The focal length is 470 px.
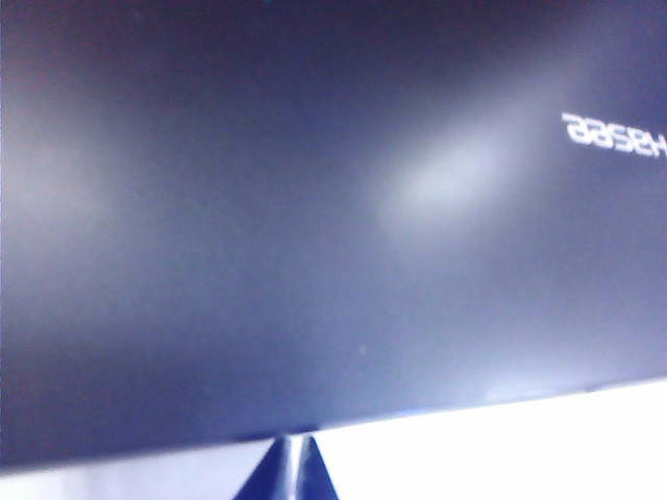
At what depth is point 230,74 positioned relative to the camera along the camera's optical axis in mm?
99

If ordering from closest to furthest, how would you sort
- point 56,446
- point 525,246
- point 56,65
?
point 56,446 < point 56,65 < point 525,246

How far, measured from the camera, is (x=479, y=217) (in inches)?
4.34

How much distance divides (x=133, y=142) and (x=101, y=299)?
0.096 ft

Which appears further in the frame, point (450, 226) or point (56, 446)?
point (450, 226)

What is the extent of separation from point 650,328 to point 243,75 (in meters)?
0.113

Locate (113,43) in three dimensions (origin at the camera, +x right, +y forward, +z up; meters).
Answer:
(-0.044, 0.091, 0.040)

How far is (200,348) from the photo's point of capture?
7.7 cm

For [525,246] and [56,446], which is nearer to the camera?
[56,446]

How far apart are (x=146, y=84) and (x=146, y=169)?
0.060 ft

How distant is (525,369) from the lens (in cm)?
9.8

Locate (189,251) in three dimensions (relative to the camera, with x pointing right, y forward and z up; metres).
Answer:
(-0.026, 0.082, 0.000)

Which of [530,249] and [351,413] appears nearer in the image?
[351,413]

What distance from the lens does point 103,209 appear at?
79 mm

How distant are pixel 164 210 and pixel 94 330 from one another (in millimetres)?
23

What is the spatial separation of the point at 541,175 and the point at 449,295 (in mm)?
49

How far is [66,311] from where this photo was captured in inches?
2.81

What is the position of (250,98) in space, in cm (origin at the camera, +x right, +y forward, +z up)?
(-1.9, 9.9, 3.2)

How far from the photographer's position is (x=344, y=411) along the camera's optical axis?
80 millimetres

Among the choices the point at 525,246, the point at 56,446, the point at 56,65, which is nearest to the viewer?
the point at 56,446

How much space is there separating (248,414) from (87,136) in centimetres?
5.5

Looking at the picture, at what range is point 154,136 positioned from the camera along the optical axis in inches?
3.43

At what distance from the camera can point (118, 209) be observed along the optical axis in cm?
8.0
